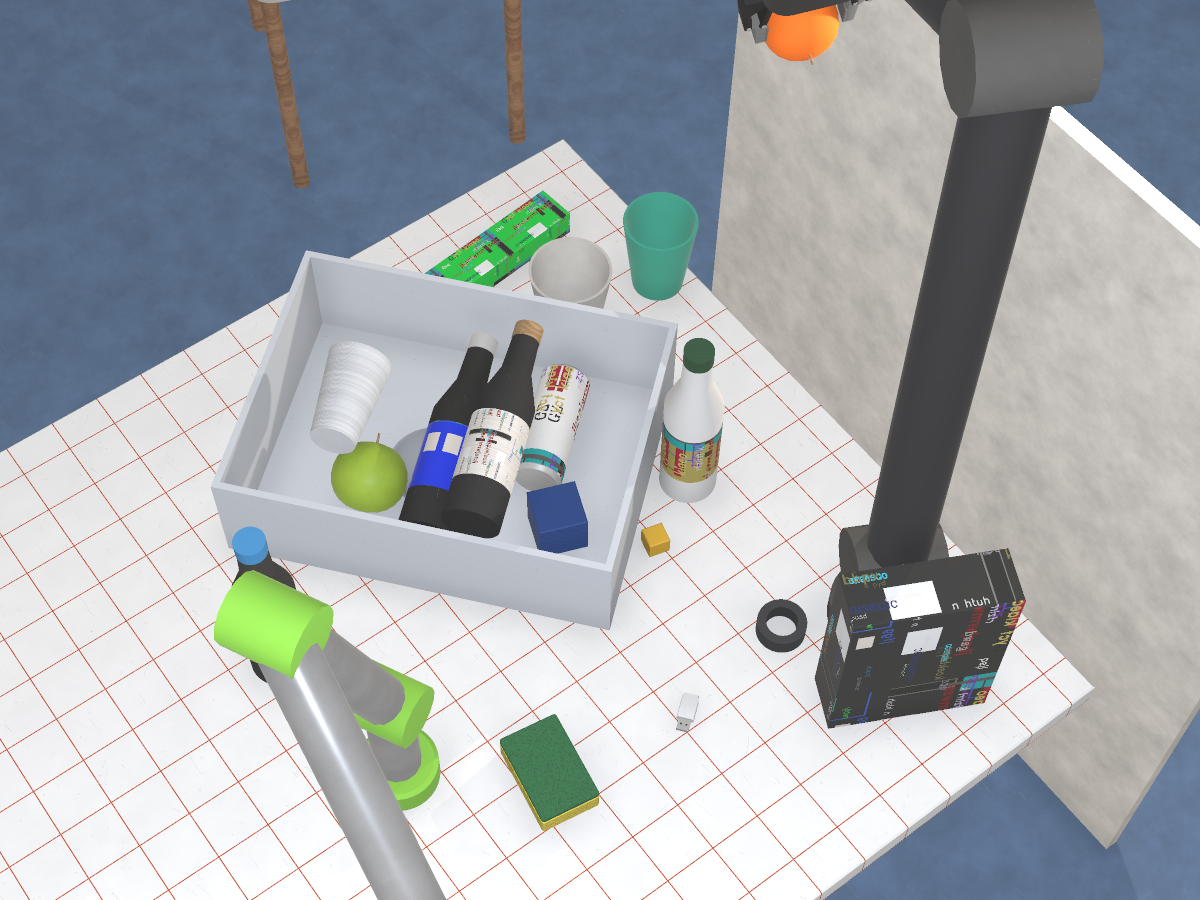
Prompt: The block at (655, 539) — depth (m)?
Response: 2.00

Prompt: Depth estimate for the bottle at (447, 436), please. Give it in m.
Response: 1.98

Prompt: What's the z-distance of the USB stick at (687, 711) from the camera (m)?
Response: 1.91

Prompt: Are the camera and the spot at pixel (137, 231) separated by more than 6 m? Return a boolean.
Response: False

